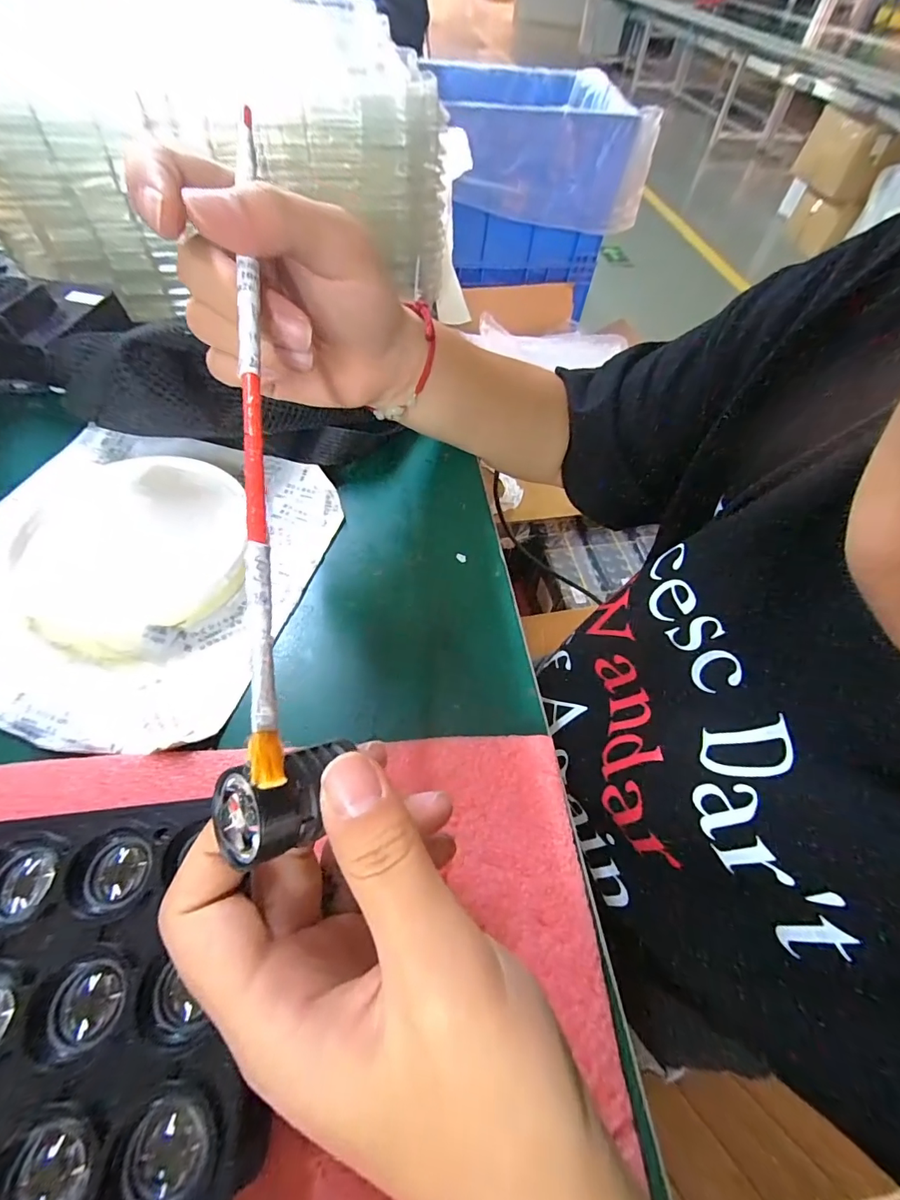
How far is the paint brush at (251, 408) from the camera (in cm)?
13.7
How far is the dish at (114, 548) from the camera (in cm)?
25.2
